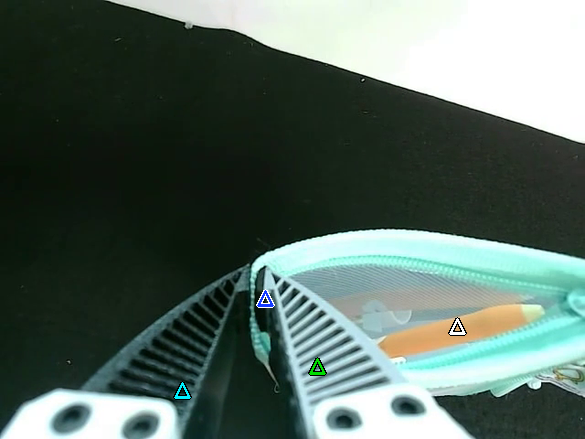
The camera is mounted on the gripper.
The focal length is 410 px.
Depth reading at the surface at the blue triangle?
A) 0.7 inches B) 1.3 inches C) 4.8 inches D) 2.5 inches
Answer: C)
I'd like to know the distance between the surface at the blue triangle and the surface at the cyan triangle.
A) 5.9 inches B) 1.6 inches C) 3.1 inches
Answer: B)
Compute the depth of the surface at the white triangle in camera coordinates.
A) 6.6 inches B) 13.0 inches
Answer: A)
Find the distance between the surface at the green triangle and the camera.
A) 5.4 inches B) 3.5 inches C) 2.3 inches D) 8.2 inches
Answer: B)
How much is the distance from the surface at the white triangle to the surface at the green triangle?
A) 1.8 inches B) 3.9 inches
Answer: B)
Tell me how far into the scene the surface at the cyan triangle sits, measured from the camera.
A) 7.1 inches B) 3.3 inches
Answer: B)
